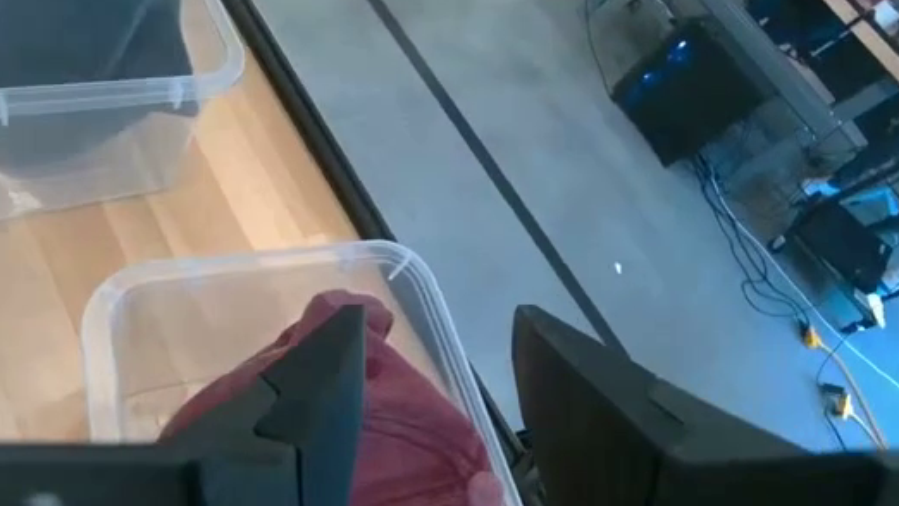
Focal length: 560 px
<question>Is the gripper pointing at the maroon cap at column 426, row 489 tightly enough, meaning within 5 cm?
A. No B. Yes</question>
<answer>A</answer>
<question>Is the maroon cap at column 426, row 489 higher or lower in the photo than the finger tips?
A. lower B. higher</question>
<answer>A</answer>
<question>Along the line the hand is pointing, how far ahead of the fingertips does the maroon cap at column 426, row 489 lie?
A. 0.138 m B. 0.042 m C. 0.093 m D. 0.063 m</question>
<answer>C</answer>
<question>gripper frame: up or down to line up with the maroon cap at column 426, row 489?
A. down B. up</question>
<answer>A</answer>
